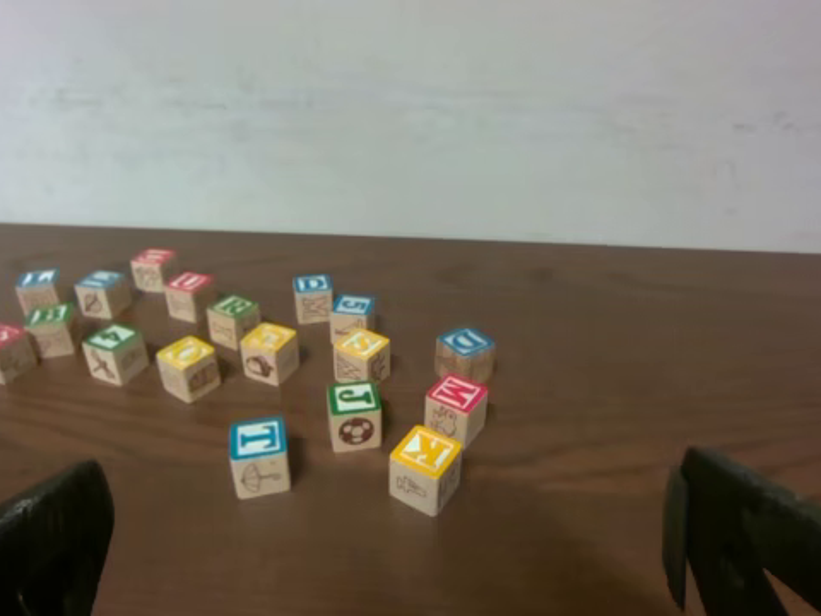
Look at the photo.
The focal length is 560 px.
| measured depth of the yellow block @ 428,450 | 12 inches |
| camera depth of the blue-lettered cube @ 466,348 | 15 inches |
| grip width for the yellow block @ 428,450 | 1 inch |
